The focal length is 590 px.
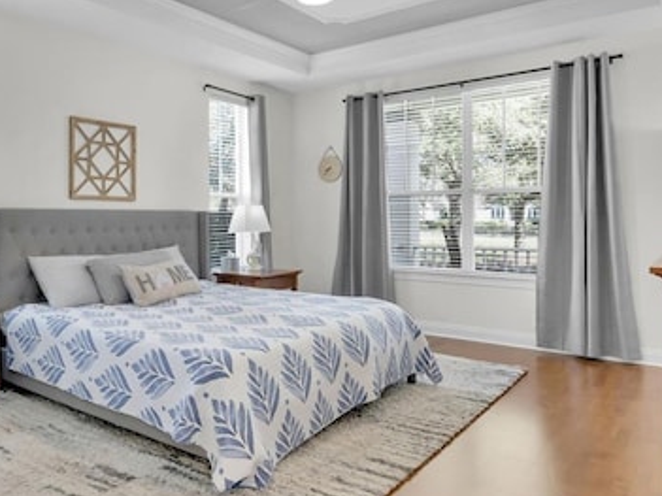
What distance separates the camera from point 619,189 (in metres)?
5.17

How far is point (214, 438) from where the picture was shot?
2.47 m

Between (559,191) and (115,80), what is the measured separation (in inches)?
151

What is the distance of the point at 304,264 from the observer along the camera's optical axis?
685 cm

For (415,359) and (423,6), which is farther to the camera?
(423,6)

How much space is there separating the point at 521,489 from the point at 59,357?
7.90 ft

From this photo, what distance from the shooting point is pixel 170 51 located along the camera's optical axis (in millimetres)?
4916

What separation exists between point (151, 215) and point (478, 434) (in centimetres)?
300

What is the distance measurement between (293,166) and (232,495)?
485 cm

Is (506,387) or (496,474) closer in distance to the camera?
(496,474)

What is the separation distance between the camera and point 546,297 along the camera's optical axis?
540 cm

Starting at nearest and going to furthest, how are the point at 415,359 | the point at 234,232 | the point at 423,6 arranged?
the point at 415,359, the point at 423,6, the point at 234,232

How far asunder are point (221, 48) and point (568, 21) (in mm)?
2722

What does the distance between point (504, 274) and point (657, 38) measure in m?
2.22

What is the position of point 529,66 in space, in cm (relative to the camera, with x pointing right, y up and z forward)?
(169, 160, 553)

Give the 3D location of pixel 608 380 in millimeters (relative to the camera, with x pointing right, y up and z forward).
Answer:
(1905, -923, 4610)

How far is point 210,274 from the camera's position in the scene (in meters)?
5.39

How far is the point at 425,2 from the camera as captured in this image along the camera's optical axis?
4722 millimetres

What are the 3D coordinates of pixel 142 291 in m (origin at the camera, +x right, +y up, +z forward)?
(-1.28, -0.29, 3.84)

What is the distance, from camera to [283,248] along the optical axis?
678cm

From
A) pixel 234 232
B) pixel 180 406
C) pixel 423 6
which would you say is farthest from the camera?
pixel 234 232

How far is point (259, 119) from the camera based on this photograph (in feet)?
19.9
